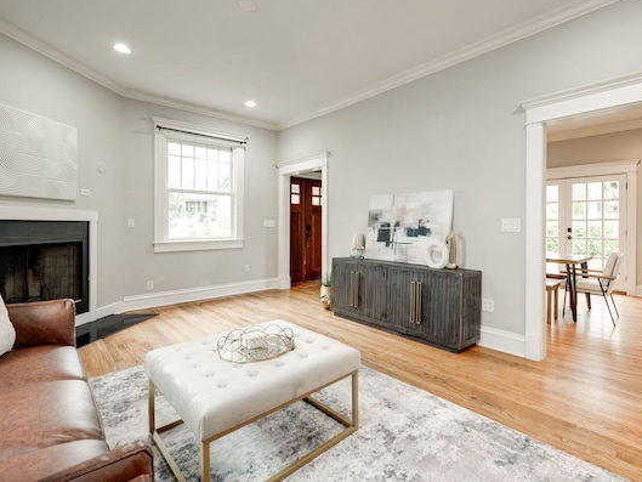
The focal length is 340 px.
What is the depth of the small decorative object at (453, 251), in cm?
329.7
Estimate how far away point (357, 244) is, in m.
4.215
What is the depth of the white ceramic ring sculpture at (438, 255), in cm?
331.1
